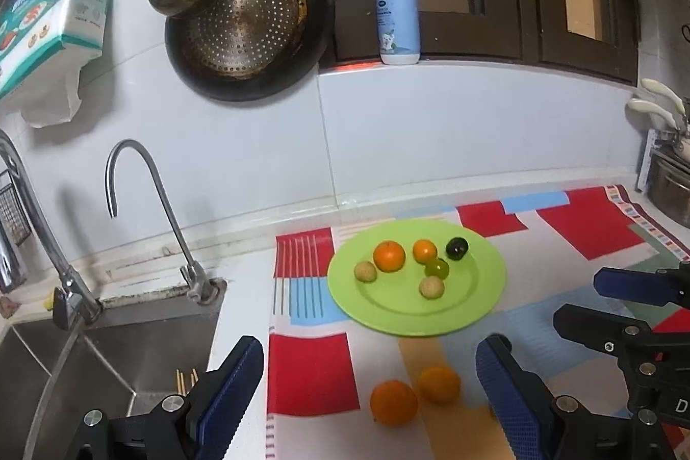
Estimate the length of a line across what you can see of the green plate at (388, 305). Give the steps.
True span: about 21.1 cm
Edges: (327, 277), (505, 277)
Span in the image = 505 - 327 = 178 px
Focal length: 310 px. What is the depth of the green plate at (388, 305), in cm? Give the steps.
Depth = focal length * true span / span in the image = 310 * 21.1 / 178 = 36.7 cm
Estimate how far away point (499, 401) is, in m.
0.087
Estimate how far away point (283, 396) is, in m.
0.254
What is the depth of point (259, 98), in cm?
35.9
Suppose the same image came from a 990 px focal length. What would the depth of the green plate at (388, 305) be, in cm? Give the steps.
Depth = focal length * true span / span in the image = 990 * 21.1 / 178 = 117.4 cm
